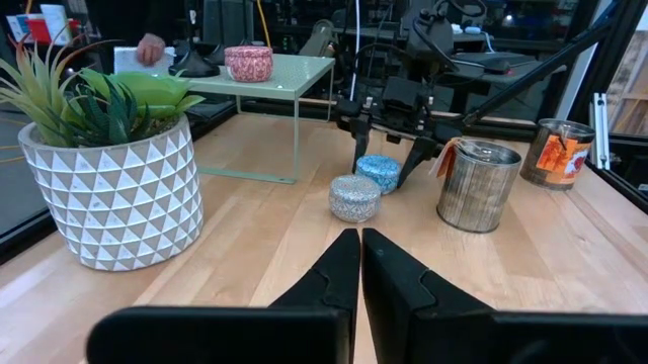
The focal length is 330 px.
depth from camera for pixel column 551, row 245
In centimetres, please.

36.9

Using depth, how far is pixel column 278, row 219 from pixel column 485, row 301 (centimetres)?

22.9

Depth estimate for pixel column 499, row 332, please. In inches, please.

1.4

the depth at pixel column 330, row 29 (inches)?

118.7

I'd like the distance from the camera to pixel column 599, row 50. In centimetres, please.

57.8

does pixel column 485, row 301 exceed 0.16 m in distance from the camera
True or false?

True

